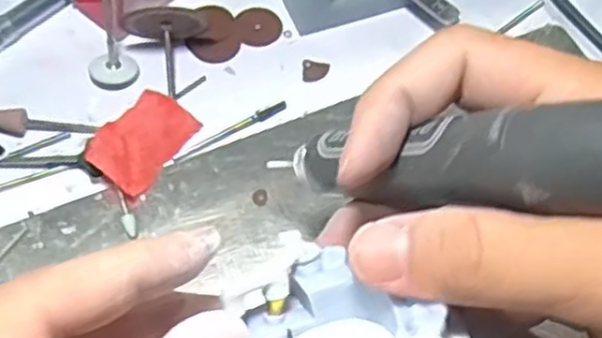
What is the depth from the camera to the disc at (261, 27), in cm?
30.9
